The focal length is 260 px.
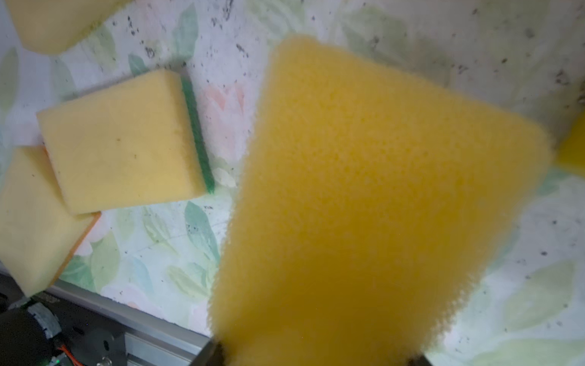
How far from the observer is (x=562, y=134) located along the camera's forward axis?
4.13 inches

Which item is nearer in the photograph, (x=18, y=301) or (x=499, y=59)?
(x=499, y=59)

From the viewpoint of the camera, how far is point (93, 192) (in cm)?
18.4

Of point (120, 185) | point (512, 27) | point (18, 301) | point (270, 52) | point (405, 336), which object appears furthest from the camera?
point (18, 301)

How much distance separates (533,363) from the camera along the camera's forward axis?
12.4 centimetres

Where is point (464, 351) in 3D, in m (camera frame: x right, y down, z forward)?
(0.099, 0.090, 0.135)

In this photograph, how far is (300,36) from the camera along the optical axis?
138 millimetres

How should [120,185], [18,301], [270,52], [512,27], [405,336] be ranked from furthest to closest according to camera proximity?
[18,301]
[120,185]
[270,52]
[512,27]
[405,336]

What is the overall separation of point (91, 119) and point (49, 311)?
0.201m

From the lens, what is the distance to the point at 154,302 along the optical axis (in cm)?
21.8

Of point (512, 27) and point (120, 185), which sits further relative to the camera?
point (120, 185)

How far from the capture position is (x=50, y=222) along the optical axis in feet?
0.692

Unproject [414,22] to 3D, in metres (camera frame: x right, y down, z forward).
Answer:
(0.057, -0.070, 0.119)

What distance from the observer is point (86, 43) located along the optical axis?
190 millimetres

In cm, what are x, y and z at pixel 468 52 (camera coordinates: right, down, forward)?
(8.0, -5.5, 11.3)

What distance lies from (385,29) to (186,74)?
0.390ft

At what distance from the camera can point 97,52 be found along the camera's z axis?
189mm

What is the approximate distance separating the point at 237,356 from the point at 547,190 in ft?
0.482

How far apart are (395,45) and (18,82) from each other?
286mm

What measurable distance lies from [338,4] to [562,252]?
0.156m

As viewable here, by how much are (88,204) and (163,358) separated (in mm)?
141

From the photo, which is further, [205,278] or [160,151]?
[205,278]

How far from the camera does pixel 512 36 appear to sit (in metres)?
0.106
